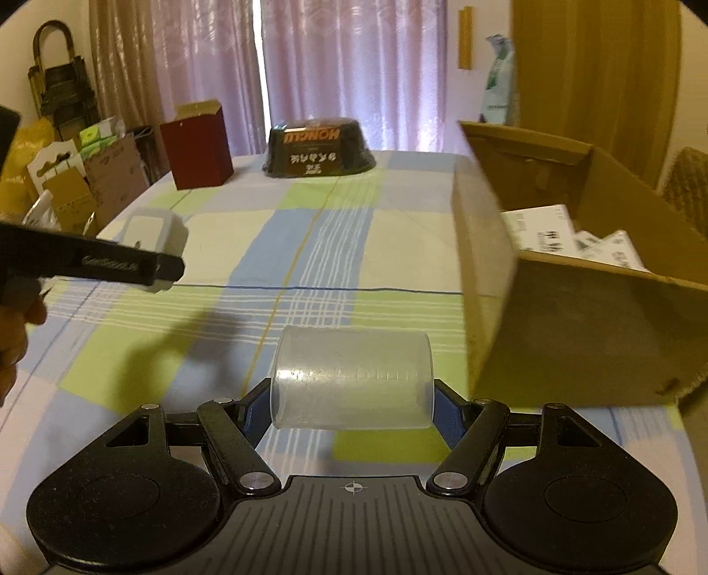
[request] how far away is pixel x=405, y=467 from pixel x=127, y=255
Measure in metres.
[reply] Approximately 0.203 m.
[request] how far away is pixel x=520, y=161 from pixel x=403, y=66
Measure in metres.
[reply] Approximately 1.102 m.
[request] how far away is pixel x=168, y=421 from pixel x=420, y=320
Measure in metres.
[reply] Approximately 0.239 m.
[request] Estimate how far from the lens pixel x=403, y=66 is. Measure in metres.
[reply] Approximately 1.121 m.
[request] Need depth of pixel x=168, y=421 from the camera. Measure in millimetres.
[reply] Approximately 80 mm.
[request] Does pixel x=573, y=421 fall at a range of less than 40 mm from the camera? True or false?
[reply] False.
